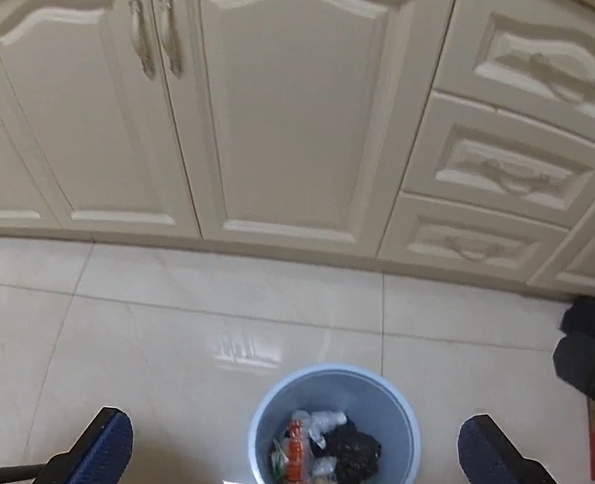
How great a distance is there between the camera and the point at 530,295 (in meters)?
0.789

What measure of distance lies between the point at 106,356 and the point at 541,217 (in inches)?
31.47

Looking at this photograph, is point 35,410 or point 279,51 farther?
point 35,410

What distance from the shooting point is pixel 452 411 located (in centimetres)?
64.2

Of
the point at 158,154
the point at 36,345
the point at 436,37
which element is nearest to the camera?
the point at 436,37

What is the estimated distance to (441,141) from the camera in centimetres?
49.5

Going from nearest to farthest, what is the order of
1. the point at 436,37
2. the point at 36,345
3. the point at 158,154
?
the point at 436,37 < the point at 158,154 < the point at 36,345

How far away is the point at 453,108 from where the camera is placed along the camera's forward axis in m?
0.453

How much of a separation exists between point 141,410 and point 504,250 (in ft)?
2.285

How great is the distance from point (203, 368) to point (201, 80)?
1.559 feet

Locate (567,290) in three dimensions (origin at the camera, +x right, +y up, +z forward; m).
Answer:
(0.567, -0.081, 0.707)

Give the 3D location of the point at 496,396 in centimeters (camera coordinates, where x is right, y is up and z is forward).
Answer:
(38.2, -28.1, 66.1)

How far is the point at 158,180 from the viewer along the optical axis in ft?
1.999

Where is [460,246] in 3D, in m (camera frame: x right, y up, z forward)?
(0.281, -0.001, 0.659)

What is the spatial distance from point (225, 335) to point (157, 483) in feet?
0.961

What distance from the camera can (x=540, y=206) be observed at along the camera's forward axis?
0.550 metres

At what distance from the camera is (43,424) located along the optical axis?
22.81 inches

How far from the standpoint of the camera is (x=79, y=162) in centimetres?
58.4

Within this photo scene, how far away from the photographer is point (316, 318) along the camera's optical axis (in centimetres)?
74.2

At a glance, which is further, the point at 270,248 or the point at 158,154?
the point at 270,248

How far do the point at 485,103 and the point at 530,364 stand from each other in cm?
55.4

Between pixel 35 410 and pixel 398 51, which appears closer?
pixel 398 51

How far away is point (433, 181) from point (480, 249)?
18.7cm
